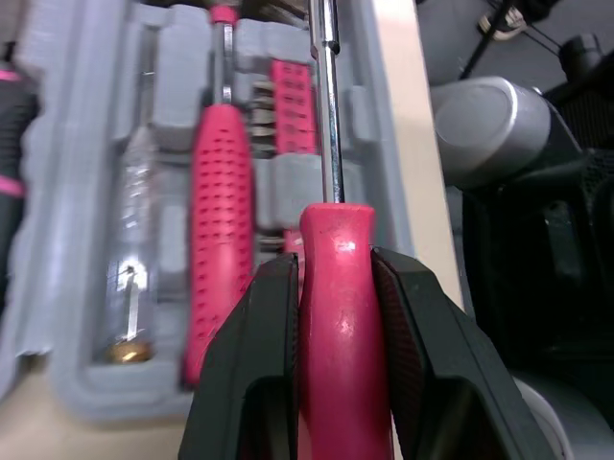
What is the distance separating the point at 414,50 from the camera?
20.1 cm

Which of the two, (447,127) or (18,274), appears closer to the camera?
(18,274)

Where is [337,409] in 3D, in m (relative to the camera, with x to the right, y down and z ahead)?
(0.007, 0.035, 0.074)

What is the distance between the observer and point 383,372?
0.257ft

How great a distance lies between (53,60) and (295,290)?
12.9 cm

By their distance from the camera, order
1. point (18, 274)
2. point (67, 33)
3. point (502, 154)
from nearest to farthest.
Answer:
point (18, 274) → point (67, 33) → point (502, 154)

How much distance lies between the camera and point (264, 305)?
0.07 m

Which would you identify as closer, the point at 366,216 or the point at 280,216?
the point at 366,216

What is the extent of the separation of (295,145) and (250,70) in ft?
0.13

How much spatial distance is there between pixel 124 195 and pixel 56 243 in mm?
25

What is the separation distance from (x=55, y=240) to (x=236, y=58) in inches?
3.99

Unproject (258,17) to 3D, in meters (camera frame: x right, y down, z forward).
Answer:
(-0.021, -0.101, 0.176)

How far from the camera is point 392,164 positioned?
162 millimetres

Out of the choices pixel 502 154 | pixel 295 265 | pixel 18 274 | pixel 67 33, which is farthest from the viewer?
pixel 502 154

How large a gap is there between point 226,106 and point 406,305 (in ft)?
0.37

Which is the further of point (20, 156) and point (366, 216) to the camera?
point (20, 156)

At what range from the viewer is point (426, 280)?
76mm

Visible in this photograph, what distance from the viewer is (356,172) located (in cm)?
15.9

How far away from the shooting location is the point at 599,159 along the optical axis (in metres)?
0.25

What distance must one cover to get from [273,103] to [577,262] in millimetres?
210

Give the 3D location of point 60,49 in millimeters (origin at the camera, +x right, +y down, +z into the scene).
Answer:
(-89, -67, 138)

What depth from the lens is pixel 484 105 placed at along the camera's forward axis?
0.31 m

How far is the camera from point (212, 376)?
0.197 feet
